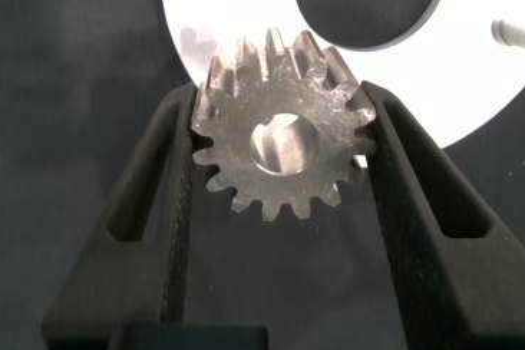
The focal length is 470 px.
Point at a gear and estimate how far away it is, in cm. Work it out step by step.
Position in the image: (286, 112)
Endpoints: (192, 124), (365, 124)
Size in the image = 365 − 192 = 173 px
Physical size ≈ 3.8 cm
Distance from the camera = focal length × physical size ÷ size in the image = 470 × 3.8 ÷ 173 = 10.3 cm
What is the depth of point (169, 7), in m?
0.152
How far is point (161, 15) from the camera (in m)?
0.164
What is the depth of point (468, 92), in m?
0.164
